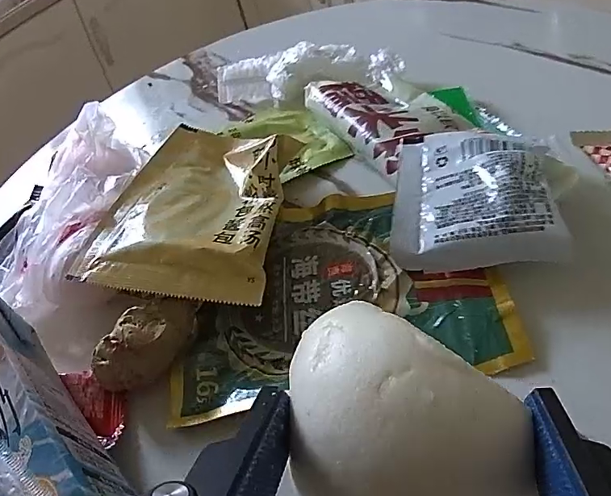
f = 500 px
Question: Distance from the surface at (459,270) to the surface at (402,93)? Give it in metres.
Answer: ~0.12 metres

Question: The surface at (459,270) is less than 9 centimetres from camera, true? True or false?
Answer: False

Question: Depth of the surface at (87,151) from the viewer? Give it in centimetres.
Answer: ~23 centimetres

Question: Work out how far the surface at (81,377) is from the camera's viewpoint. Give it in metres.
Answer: ~0.17 metres

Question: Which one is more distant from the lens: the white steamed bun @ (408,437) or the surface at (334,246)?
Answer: The surface at (334,246)

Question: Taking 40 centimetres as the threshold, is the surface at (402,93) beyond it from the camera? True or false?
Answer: False

